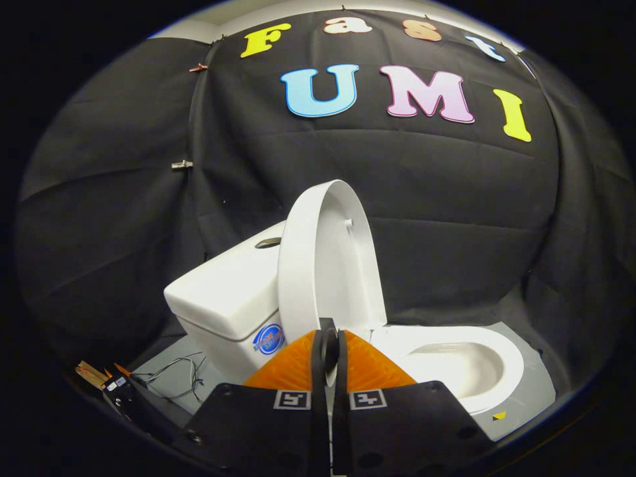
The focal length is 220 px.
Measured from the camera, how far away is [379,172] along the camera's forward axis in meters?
0.715

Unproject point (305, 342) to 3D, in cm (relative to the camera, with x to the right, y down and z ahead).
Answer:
(-0.9, 7.3, 11.9)

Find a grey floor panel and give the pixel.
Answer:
(525, 397)

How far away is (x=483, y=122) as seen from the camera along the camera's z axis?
554mm

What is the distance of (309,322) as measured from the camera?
13.6 centimetres

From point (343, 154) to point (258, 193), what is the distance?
14.46 inches

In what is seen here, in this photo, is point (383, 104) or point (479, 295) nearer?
point (383, 104)

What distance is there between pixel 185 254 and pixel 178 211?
0.743 ft

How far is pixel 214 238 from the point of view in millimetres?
908

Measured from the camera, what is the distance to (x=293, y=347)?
0.114 m

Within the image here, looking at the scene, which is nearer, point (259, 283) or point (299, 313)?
point (299, 313)

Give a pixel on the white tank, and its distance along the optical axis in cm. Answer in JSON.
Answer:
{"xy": [226, 298], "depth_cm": 16.7}

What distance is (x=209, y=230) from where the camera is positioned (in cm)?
89.5

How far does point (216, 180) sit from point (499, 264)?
1342mm

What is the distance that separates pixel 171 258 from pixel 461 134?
131.8 cm

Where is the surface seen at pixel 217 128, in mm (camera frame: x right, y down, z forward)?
(-434, -541, 744)

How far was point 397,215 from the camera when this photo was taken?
0.758 m

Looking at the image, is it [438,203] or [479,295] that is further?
[479,295]

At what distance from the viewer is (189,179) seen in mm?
820
